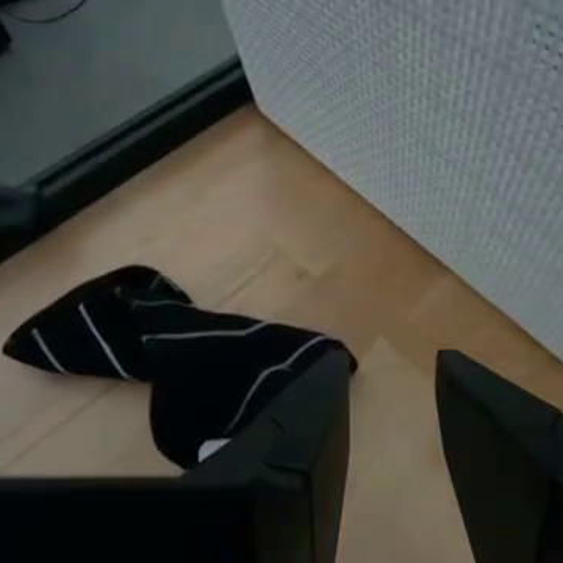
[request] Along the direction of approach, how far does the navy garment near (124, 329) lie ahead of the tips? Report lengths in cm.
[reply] Roughly 9.9 cm
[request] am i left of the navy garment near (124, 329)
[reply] Nope
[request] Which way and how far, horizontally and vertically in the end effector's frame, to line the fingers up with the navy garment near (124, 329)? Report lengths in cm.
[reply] Left 10.7 cm and down 3.5 cm
